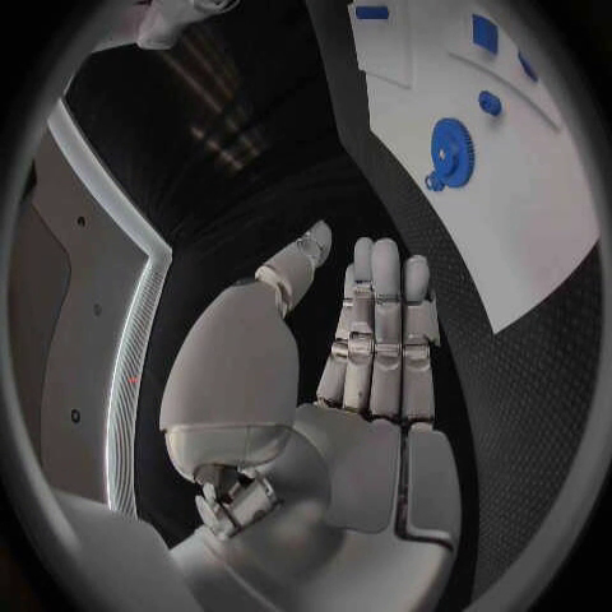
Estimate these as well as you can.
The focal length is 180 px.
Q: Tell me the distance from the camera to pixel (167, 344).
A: Roughly 107.6 cm
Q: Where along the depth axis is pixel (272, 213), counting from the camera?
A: Roughly 108.0 cm
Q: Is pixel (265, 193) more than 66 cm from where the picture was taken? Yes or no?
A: Yes
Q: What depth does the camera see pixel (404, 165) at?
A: Roughly 23.5 cm
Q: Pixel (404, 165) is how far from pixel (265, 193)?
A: Roughly 120.9 cm
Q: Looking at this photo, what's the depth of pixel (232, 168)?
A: Roughly 114.1 cm
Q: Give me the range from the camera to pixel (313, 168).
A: Roughly 110.7 cm
